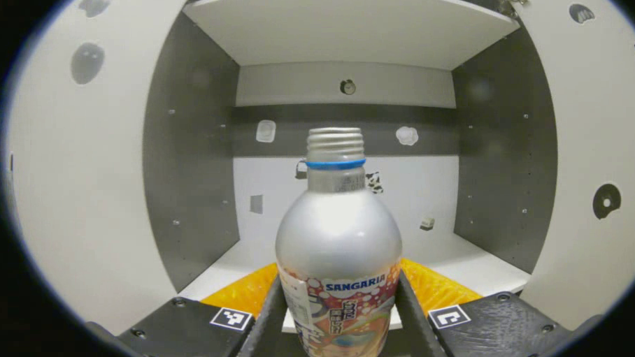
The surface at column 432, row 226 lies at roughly 0.442 m from the camera.
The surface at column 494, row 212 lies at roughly 0.294 m from the camera.
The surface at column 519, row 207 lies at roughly 0.229 m from the camera.
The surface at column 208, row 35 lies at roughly 0.254 m from the camera.
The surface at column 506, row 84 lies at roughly 0.228 m from the camera.
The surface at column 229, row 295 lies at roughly 0.098 m from the camera.
